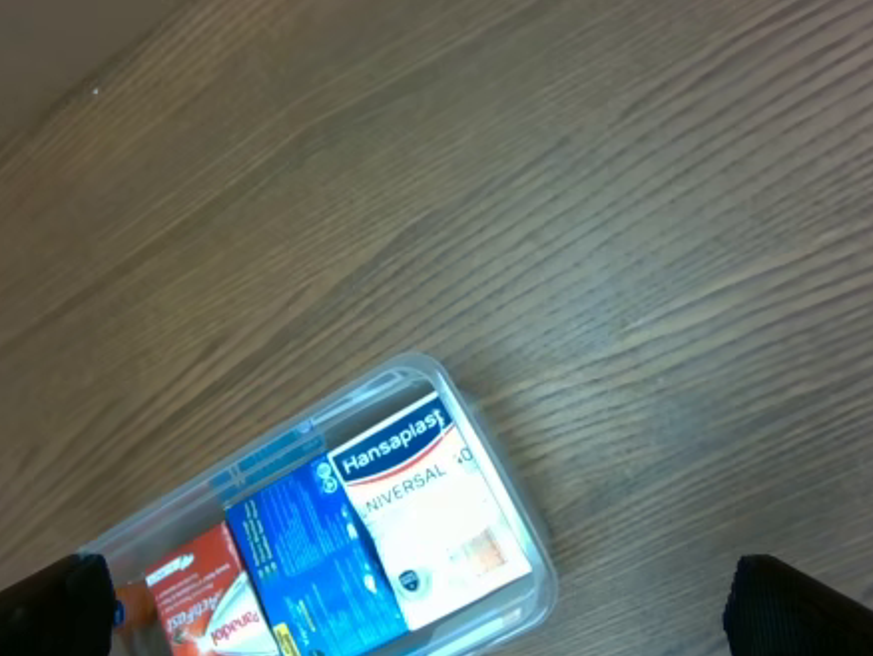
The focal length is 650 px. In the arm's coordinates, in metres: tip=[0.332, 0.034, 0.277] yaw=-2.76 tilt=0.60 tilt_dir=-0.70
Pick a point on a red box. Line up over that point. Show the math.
Red box: pixel (198, 583)
Spot straight below the gripper: (569, 463)
Error right in the picture ≈ -0.223 m
Error up in the picture ≈ -0.077 m
Picture right, in the arm's axes = (cos(yaw), sin(yaw)) = (cos(-2.76), sin(-2.76)) = (-0.928, -0.372)
Picture up, in the arm's axes = (-sin(yaw), cos(yaw)) = (0.372, -0.928)
Move = error right × picture right + error up × picture up = -0.223 × (-0.928, -0.372) + (-0.077) × (0.372, -0.928) = (0.178, 0.154) m
New position = tip + move = (0.332, 0.034) + (0.178, 0.154) = (0.510, 0.188) m
Distance to move = √(0.178² + 0.154²) = 0.235 m
Lined up before moving (within 0.02 m)? 0.235 ≥ 0.02, so no
